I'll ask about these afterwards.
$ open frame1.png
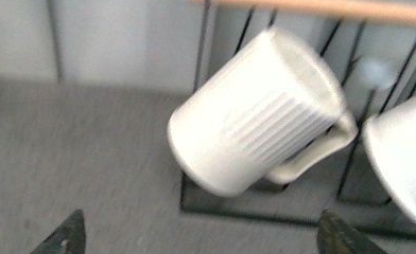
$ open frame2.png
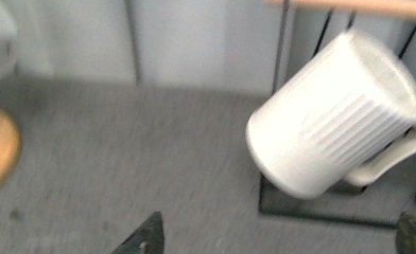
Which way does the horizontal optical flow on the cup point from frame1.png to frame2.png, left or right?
Right
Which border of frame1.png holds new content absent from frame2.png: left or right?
Right
